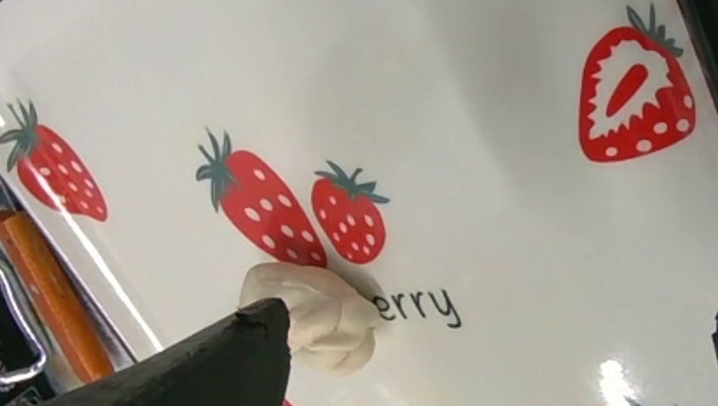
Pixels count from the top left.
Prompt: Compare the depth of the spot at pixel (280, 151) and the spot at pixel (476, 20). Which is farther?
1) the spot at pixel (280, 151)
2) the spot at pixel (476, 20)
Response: 1)

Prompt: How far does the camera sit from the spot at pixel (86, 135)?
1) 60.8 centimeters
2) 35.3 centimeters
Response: 2)

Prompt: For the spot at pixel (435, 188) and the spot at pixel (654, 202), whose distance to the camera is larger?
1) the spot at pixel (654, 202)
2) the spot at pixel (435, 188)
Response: 2)

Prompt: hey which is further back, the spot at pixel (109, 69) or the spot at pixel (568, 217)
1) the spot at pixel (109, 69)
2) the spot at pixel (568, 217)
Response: 1)

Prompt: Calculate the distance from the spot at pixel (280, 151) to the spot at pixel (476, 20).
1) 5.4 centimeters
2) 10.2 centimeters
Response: 2)

